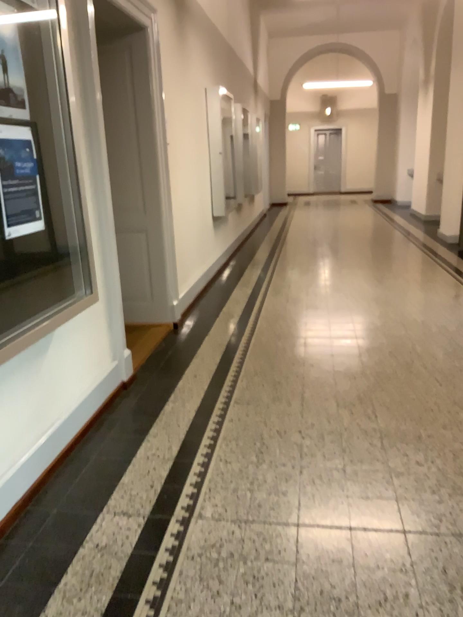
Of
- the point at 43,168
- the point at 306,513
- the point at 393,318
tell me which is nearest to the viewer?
the point at 306,513

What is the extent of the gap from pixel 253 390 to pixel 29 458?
143cm

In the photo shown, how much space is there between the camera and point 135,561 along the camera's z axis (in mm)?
1859

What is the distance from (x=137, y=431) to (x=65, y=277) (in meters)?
0.92

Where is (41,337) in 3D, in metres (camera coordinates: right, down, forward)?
(-0.81, 0.13, 2.20)

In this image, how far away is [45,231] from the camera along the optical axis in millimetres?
2283

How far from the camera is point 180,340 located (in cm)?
424

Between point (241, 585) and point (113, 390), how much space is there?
169 centimetres

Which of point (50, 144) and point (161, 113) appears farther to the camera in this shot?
point (161, 113)

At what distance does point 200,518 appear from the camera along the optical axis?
208 cm

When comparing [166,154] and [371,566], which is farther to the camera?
[166,154]

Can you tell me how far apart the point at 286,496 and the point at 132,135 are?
3.05 m

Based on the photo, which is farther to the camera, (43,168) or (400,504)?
(43,168)

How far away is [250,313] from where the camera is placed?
4848 millimetres

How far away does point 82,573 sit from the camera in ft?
5.98

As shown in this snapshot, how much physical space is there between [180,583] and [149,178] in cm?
317

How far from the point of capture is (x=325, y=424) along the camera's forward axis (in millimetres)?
2789

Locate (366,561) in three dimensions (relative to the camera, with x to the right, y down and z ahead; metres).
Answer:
(0.47, 0.90, 1.83)

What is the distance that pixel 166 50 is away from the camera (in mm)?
4383

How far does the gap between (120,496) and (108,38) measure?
3288 mm

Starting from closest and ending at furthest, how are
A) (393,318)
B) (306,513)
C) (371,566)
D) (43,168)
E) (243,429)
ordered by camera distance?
(371,566) < (306,513) < (43,168) < (243,429) < (393,318)

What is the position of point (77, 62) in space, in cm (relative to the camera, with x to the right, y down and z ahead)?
(-79, -124, 264)

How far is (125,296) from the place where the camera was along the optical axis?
14.5 feet
